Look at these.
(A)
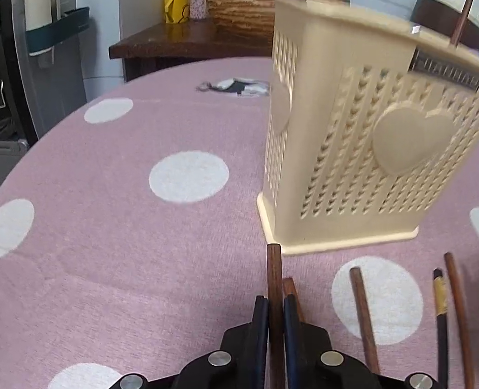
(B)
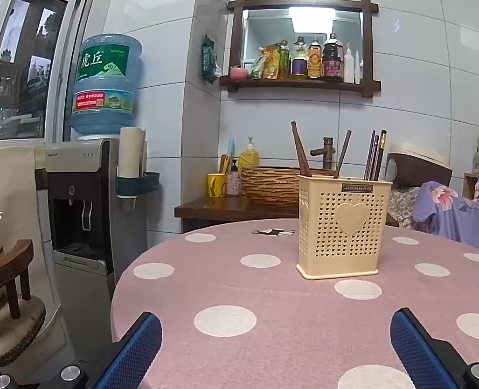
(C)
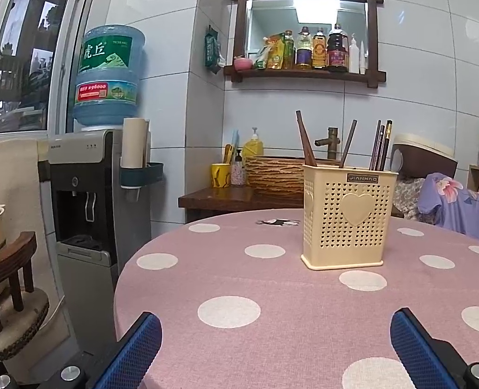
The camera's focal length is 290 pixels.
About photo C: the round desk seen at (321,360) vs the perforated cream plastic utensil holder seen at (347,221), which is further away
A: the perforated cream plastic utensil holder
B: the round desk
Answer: A
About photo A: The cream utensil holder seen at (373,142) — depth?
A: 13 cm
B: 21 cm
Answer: A
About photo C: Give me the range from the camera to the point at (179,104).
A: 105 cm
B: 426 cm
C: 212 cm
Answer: A
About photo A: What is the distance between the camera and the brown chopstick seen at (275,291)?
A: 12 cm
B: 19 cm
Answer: A
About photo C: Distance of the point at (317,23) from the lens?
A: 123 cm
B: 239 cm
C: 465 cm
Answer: A
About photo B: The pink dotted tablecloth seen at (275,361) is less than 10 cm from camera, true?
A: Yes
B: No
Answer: B
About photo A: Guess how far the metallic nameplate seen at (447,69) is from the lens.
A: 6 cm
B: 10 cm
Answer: B
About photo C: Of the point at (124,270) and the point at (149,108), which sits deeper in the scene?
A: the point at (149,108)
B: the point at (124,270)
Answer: A
